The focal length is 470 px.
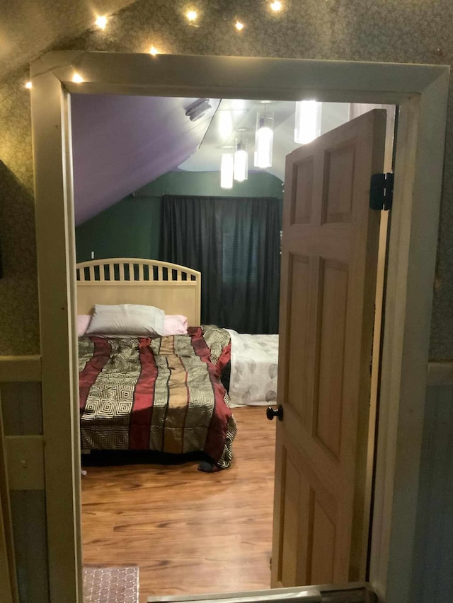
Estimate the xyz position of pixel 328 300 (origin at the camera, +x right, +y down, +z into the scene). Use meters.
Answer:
(0.34, 0.00, 1.56)

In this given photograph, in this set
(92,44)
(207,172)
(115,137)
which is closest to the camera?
(92,44)

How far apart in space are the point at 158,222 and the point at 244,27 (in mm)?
4645

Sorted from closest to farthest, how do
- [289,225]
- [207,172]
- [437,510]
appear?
[437,510] < [289,225] < [207,172]

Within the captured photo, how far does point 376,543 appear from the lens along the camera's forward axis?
1.35m

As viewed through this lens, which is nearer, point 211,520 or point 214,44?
point 214,44

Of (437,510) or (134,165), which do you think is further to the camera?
(134,165)

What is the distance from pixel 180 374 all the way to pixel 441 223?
112 inches

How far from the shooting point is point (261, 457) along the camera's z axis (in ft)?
11.5

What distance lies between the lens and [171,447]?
10.7 feet

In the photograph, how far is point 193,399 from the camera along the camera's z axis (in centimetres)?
330

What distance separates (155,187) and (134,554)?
13.6 ft

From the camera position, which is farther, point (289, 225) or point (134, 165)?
point (134, 165)

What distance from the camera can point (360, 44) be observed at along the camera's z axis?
1138mm

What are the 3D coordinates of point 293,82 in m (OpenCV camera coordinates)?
(0.16, -0.53, 1.13)

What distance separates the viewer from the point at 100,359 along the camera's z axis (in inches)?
161

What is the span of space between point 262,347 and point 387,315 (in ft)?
11.5

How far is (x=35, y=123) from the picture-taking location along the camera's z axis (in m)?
1.09

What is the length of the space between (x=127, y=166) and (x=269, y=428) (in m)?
2.43

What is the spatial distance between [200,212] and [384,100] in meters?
4.58

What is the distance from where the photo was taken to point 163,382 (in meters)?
3.57

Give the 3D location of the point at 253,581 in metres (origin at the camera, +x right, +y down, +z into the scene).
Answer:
(0.13, 1.38, 2.32)

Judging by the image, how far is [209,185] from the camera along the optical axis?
5.71 metres
